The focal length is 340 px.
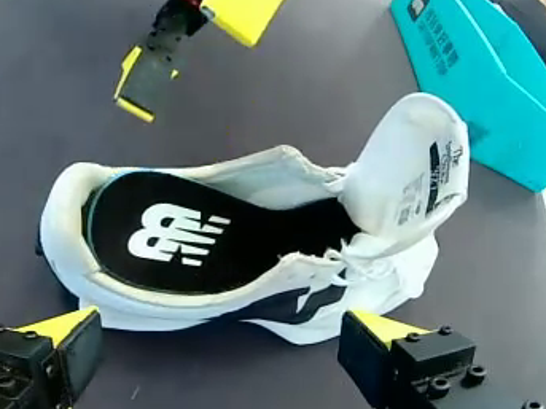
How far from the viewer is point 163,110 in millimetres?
287

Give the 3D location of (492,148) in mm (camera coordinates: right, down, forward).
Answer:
(316, -74, 398)

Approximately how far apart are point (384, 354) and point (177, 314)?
102 millimetres

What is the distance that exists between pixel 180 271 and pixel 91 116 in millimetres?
189

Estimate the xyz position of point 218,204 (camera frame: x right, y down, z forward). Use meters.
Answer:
(-0.029, 0.000, 0.178)

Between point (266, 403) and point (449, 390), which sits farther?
point (266, 403)

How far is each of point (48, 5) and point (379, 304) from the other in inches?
19.16

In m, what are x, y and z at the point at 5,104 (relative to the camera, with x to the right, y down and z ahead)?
(-0.250, -0.095, 0.232)

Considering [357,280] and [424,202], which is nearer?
[424,202]

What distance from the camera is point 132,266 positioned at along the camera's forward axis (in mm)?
144

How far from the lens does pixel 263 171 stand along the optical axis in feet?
0.571

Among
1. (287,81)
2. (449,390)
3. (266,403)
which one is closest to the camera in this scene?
(449,390)

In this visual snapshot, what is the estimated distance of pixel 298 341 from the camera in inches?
9.12

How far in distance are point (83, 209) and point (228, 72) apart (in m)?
0.254

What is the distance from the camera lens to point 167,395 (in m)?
0.194

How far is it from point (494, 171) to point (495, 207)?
71 mm

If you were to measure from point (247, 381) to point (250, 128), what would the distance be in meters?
0.220

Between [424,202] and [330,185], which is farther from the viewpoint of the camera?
[330,185]

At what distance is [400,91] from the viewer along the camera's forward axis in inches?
16.96

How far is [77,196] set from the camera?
4.95 inches

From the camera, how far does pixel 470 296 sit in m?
0.322

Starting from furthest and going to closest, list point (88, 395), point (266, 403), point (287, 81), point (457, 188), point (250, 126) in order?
point (287, 81), point (250, 126), point (266, 403), point (88, 395), point (457, 188)

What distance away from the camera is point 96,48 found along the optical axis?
293 mm
